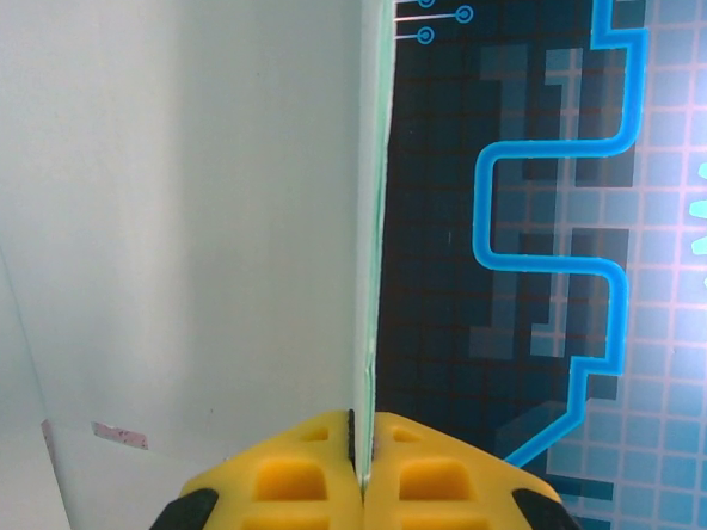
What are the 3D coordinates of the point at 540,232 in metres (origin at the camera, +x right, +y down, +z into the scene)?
(0.192, -0.034, 0.477)

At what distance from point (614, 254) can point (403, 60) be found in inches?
11.62

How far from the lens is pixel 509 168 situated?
47.9 centimetres

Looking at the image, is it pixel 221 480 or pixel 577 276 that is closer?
pixel 221 480

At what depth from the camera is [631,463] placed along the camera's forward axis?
476 millimetres

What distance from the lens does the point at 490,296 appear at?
0.495m

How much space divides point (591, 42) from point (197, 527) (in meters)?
0.529

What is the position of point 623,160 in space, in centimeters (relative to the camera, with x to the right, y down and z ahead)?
(26.5, -10.2, 45.2)

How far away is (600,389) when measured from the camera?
1.565 ft

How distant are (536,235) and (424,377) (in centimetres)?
19.5

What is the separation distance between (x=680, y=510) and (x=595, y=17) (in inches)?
19.62

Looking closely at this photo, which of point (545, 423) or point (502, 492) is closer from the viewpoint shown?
point (502, 492)

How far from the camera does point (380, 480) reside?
0.213ft

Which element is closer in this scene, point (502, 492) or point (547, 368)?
point (502, 492)

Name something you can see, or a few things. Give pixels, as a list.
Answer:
- raised panel (188, 211)

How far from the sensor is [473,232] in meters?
0.493

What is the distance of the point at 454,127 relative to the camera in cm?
48.8

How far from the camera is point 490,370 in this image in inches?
19.80
